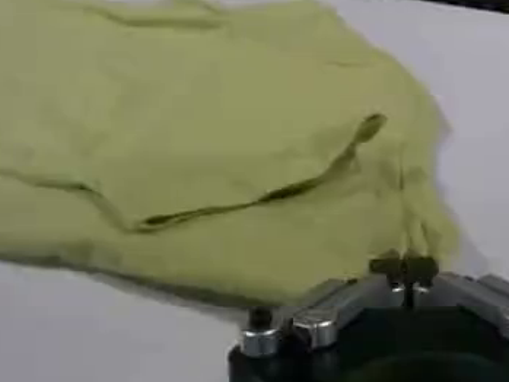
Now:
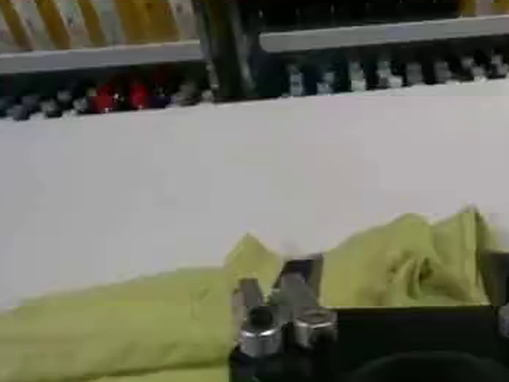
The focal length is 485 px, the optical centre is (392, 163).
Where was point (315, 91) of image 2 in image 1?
hidden
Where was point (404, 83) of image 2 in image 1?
hidden
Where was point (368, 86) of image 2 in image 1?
hidden
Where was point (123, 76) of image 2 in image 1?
out of view
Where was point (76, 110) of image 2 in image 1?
out of view
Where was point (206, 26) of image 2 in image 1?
out of view
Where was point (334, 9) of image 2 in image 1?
out of view
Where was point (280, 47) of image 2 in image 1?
out of view
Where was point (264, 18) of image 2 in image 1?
out of view
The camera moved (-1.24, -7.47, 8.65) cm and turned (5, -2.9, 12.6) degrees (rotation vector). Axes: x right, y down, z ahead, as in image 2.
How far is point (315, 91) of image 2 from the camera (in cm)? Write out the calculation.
Match in image 1: hidden, so can't triangulate
Estimated depth ≈ 114.9 cm
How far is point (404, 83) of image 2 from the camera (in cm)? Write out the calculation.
Match in image 1: hidden, so can't triangulate
Estimated depth ≈ 114.5 cm
